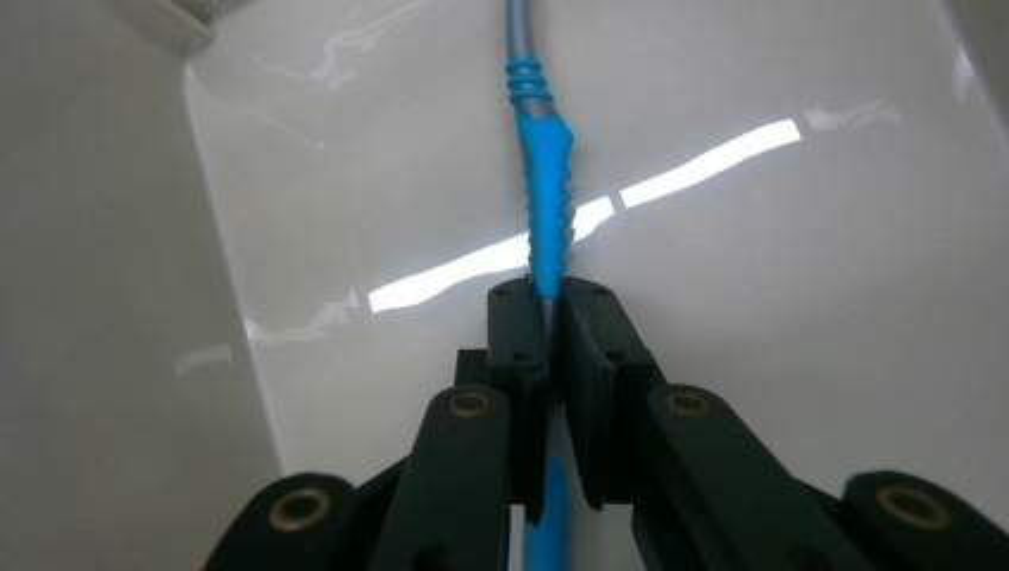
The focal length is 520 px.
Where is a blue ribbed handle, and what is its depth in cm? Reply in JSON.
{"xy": [543, 134], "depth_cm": 8.9}
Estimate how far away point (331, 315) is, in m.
0.130
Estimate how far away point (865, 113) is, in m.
0.107
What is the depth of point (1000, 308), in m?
0.100
